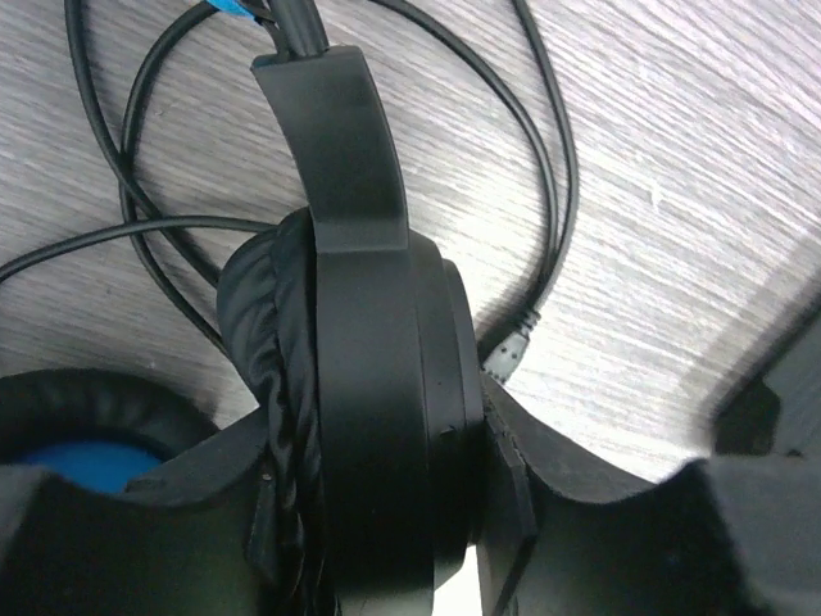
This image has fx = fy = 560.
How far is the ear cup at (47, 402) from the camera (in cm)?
16.9
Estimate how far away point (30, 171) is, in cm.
15.6
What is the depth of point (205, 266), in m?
0.176
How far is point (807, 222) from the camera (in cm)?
21.3
